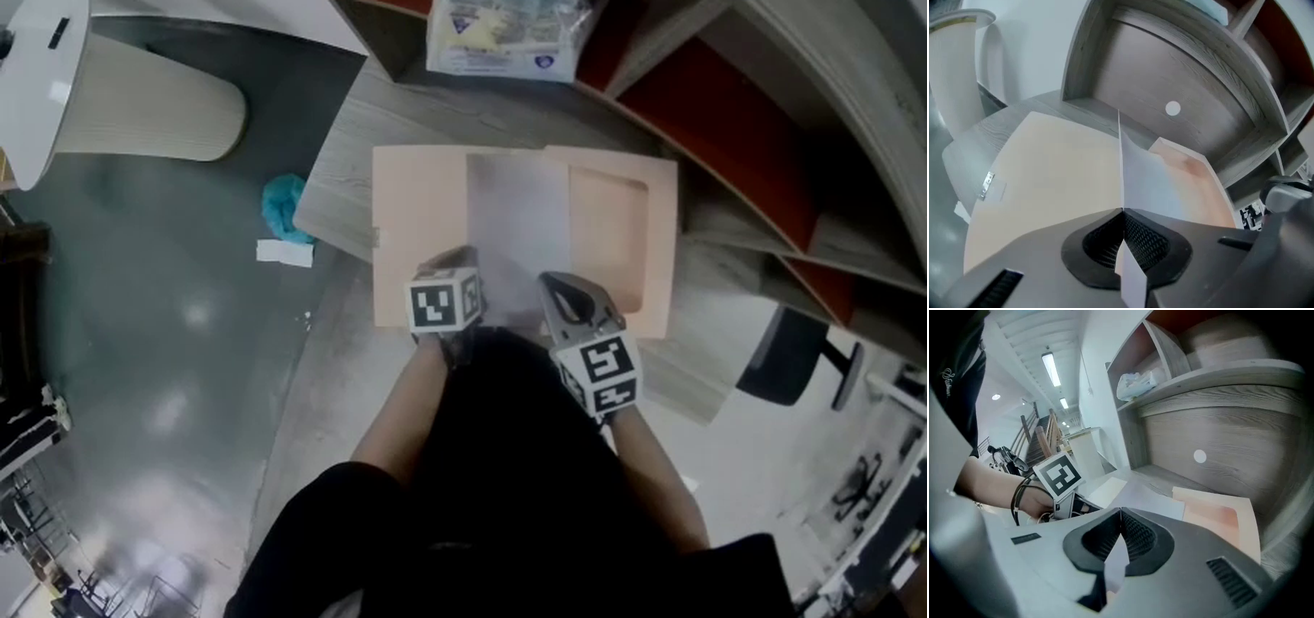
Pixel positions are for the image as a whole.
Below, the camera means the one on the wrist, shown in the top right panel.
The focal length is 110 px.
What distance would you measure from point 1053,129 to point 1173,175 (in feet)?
0.988

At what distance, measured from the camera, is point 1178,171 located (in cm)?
28.8

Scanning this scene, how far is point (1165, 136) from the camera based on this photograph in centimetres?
38.7

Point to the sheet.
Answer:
[1148, 179]

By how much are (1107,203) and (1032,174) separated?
0.372ft

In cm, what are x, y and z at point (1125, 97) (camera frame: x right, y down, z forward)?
(1.3, -19.6, 34.3)

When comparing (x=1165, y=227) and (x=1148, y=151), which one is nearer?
(x=1165, y=227)

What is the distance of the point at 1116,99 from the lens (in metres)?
0.356

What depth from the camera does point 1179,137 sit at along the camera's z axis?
0.372 metres

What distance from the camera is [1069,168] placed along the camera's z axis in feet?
0.498

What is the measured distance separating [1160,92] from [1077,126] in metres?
0.272

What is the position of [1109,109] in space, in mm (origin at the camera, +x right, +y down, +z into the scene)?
(-41, -153, 356)

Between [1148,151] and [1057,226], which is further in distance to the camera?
[1148,151]

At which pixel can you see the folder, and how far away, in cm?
(1053, 172), 13.6 cm

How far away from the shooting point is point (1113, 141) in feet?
0.777

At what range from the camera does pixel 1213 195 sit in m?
0.253

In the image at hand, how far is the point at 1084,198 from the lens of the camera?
0.449 ft

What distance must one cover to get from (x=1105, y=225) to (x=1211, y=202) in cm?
35.7

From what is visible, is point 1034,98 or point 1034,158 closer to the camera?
point 1034,158
